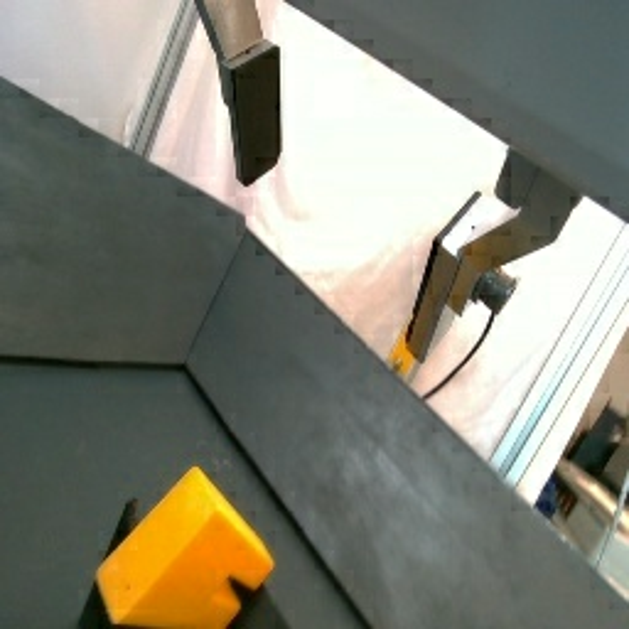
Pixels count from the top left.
Of point (x=480, y=554) and point (x=246, y=578), which is a longer way from the camera? Point (x=480, y=554).
dist point (x=622, y=357) to point (x=480, y=554)? 3996 mm.
Now determine: point (x=15, y=468) or point (x=622, y=357), which is farther from the camera? Point (x=622, y=357).
Distance from point (x=109, y=330) to point (x=15, y=468)? 168 mm.
How far back from the lens is point (x=109, y=330)? 439 mm.
Distance between point (x=246, y=578) and point (x=269, y=244) please 552 mm.
Seen from the camera, which is farther off, point (x=345, y=409) or point (x=269, y=244)? Point (x=269, y=244).
